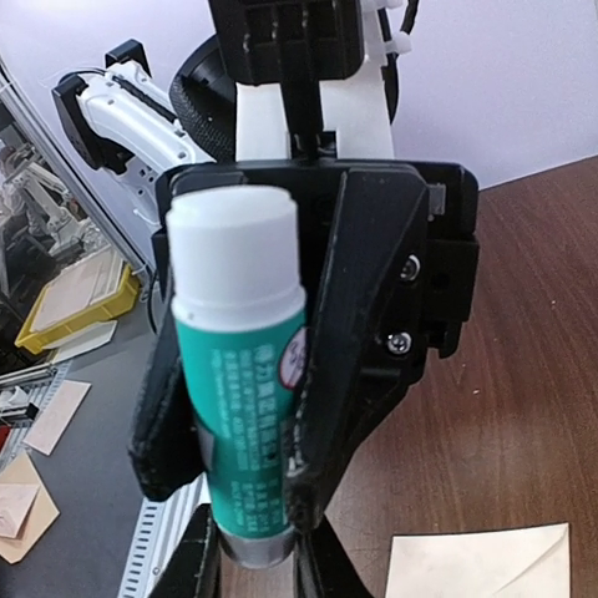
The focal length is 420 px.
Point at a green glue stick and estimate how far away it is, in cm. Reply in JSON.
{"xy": [238, 304], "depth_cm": 5.3}
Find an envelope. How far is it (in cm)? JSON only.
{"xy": [515, 563], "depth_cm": 25.5}
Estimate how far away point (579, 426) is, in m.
0.303
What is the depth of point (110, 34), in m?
0.575
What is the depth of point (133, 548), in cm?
44.7
